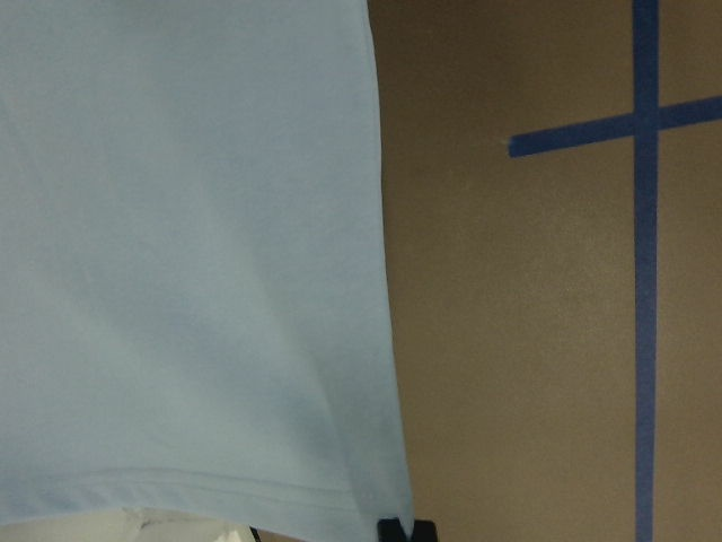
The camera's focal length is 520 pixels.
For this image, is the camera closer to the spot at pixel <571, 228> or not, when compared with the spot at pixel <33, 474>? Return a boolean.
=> True
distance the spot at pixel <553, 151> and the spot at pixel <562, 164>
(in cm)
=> 0.7
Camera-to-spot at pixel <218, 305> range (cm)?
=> 25.6
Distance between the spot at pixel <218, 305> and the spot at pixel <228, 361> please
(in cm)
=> 3.1
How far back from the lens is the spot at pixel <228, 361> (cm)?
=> 26.5
